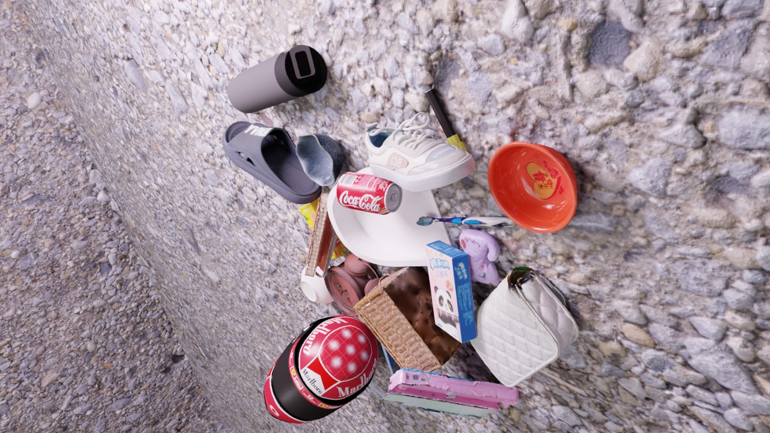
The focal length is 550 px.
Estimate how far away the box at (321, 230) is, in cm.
114.5
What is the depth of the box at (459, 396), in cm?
104.0
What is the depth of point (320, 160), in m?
1.019
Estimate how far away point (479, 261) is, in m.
0.862
